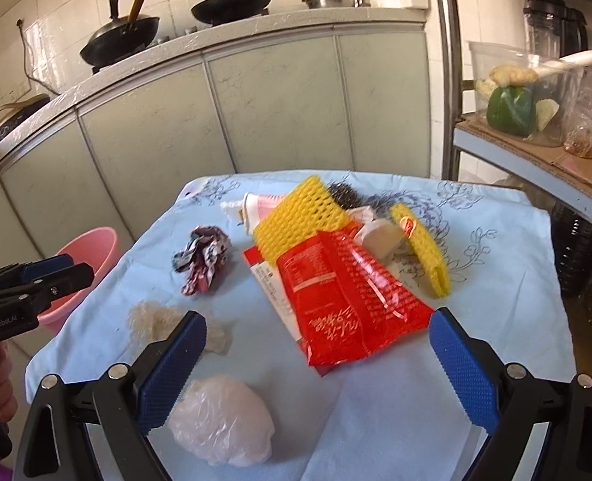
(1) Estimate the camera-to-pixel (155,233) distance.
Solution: 15.3 inches
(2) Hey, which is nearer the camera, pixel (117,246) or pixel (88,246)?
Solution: pixel (117,246)
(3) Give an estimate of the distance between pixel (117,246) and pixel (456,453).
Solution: 18.7 inches
